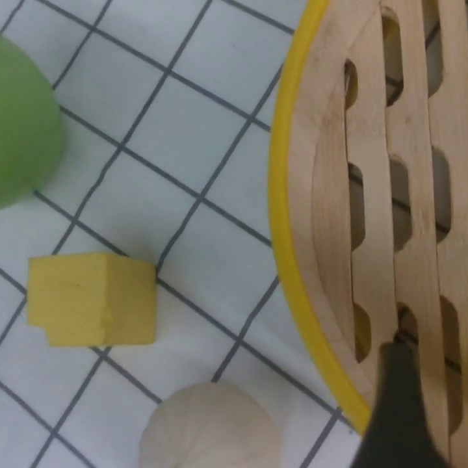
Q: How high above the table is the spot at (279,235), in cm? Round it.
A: Its height is 7 cm.
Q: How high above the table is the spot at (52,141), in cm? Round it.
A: Its height is 3 cm.
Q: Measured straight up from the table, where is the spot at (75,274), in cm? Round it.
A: It's 3 cm up.
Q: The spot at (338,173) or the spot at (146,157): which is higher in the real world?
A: The spot at (338,173) is higher.
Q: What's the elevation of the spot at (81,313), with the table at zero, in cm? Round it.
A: Its height is 3 cm.
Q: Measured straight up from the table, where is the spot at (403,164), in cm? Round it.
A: Its height is 3 cm.
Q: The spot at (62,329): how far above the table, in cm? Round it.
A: It's 3 cm up.
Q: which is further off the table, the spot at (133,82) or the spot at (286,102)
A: The spot at (286,102) is higher.
